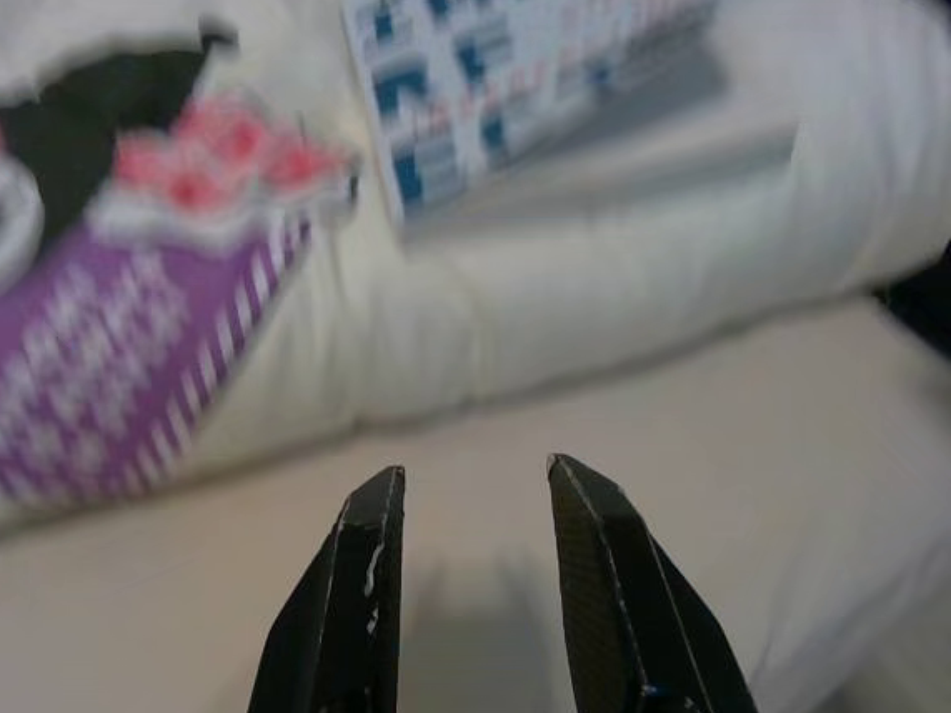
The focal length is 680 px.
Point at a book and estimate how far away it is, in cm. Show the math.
Pixel: (482, 69)
Edges: (369, 108), (707, 25)
Size in pixels = √((707 - 369)² + (108 - 25)²) = 348 px
Real size ≈ 13.0 cm
Distance = focal length × real size / size in pixels = 680 × 13.0 / 348 = 25.4 cm
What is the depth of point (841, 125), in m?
0.249
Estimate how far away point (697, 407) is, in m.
0.277
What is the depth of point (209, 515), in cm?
26.0
